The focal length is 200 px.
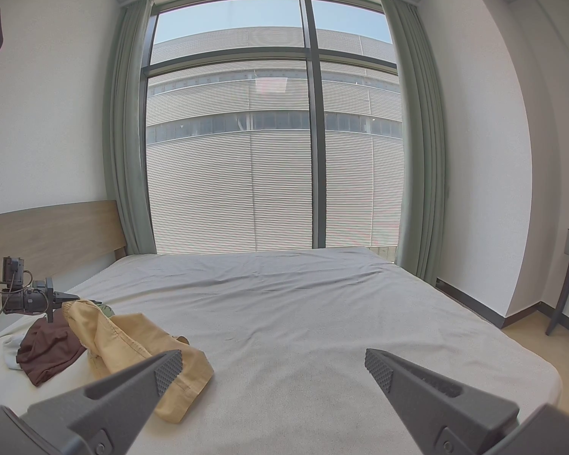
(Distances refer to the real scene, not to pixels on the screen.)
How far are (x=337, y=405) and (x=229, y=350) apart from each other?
0.30 metres

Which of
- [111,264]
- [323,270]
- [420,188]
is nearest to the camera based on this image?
[323,270]

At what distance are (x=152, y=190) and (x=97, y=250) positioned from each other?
661mm

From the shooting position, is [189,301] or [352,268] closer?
[189,301]

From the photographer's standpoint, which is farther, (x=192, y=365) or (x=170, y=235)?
(x=170, y=235)

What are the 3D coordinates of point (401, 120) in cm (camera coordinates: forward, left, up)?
(150.2, -102.3, 95.8)

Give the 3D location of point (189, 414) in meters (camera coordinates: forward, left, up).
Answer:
(0.251, 0.182, -0.355)

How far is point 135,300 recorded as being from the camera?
671 mm

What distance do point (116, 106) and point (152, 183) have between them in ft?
2.39

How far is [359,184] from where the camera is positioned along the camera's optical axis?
1.54m

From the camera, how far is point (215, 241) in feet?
5.18

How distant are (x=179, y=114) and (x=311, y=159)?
1151 millimetres

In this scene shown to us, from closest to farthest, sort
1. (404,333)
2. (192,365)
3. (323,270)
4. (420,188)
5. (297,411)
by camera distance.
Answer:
(297,411) < (192,365) < (404,333) < (323,270) < (420,188)

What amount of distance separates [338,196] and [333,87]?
0.90 meters

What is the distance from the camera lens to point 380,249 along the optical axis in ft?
5.33

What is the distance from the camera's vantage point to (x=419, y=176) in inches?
55.41

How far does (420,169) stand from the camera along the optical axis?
1401 mm

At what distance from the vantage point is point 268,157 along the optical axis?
154.3cm

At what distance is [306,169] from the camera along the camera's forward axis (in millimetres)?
1588

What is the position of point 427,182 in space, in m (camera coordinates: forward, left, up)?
(1.413, -1.166, 0.395)

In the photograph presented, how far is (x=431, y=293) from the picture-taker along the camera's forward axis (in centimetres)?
70.0

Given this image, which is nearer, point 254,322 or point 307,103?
point 254,322

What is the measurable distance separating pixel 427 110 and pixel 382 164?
63.5cm
